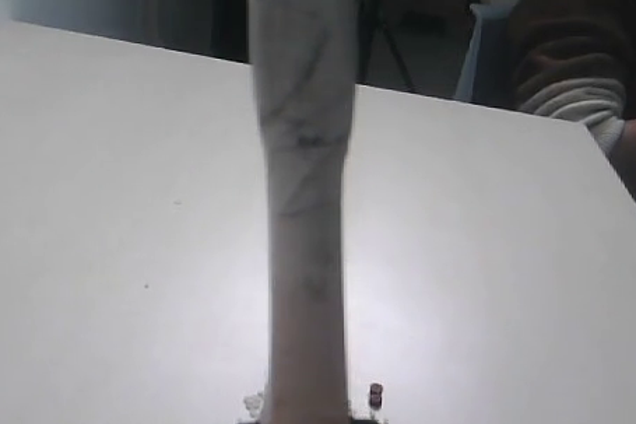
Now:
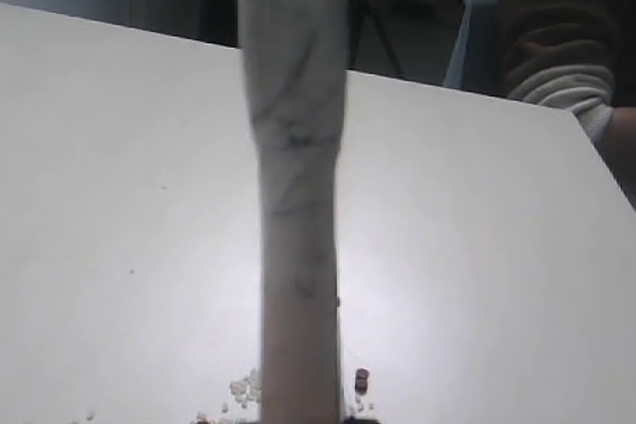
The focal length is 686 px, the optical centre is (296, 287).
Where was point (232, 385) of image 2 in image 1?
[246, 400]
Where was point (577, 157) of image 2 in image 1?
[590, 169]
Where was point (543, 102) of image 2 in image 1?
[554, 115]
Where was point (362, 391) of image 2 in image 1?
[376, 406]
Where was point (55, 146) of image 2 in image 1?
[69, 161]
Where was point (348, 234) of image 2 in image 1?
[361, 248]
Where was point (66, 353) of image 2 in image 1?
[81, 368]
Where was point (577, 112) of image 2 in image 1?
[589, 125]
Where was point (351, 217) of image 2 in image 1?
[363, 231]
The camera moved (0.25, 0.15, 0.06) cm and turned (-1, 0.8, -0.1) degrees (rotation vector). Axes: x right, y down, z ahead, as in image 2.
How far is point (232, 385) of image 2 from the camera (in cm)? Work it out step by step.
Match in image 1: (246, 400)
Lens distortion: small
Corrected for the turn = (246, 400) rotated by (1, -0.8, 0.1) degrees = (236, 388)
Disparity in x = 236 − 232 = 4 px, too small to triangulate
Depth by eye ≈ 36.6 cm
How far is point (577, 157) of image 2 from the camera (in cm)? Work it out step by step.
Match in image 1: (590, 169)
Lens distortion: small
Corrected for the turn = (590, 169) rotated by (1, -0.8, 0.1) degrees = (580, 158)
Disparity in x = 580 − 577 = 3 px, too small to triangulate
Depth by eye ≈ 71.5 cm
